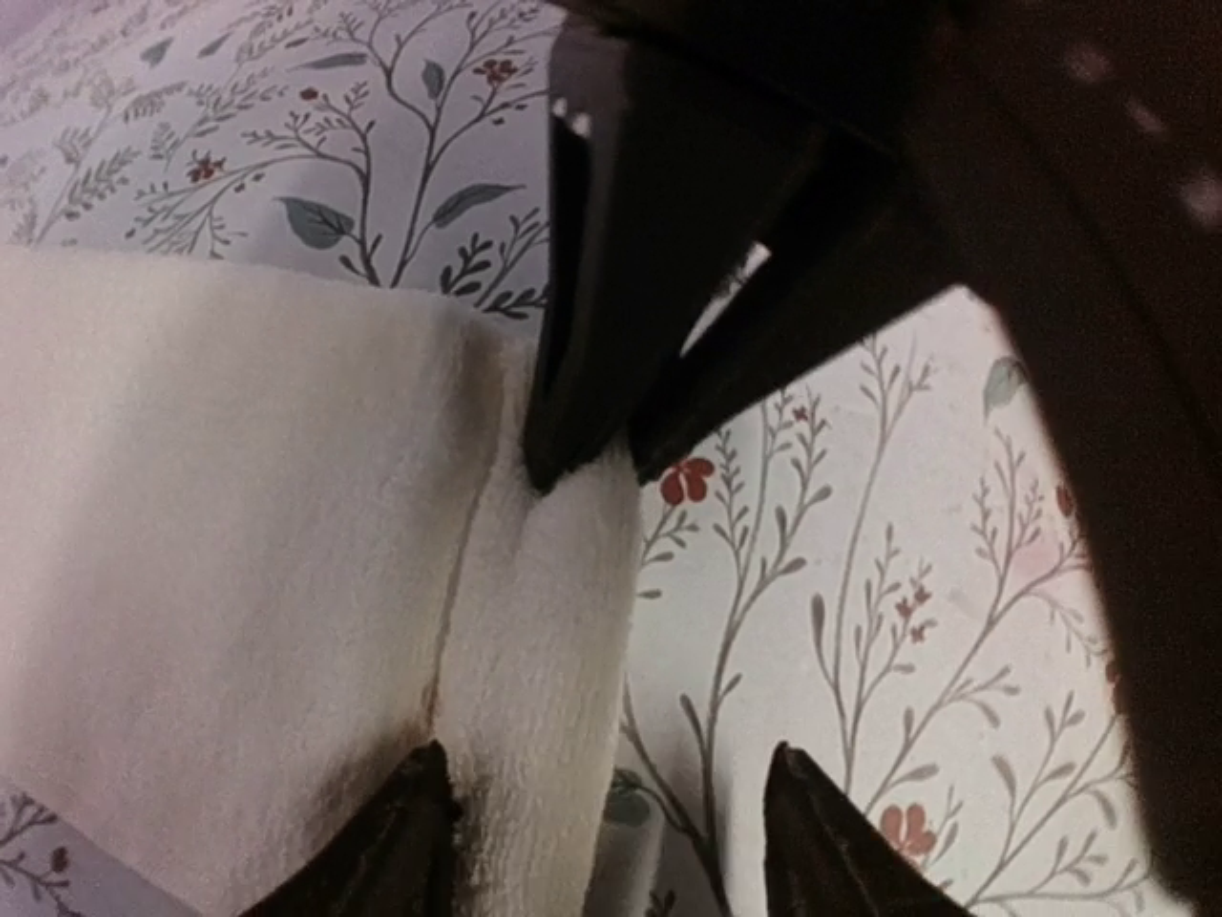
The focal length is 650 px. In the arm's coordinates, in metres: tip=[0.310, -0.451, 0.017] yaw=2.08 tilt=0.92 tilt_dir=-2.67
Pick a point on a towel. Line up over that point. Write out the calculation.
Towel: pixel (287, 564)
Spot straight below the gripper: (607, 778)
Offset right in the picture: about -0.058 m
Offset up in the picture: about 0.035 m
Picture right, in the arm's axes = (cos(yaw), sin(yaw)) = (cos(2.08), sin(2.08)) = (-0.487, 0.873)
Picture up, in the arm's axes = (-sin(yaw), cos(yaw)) = (-0.873, -0.487)
Move = offset right * picture right + offset up * picture up = -0.058 * (-0.487, 0.873) + 0.035 * (-0.873, -0.487) = (-0.002, -0.068) m
Target = tip + move = (0.310, -0.451) + (-0.002, -0.068) = (0.308, -0.519) m
Length of the move = sqrt((-0.002)^2 + (-0.068)^2) = 0.068 m
Already lined up (within 0.02 m)? 0.068 >= 0.02, so no
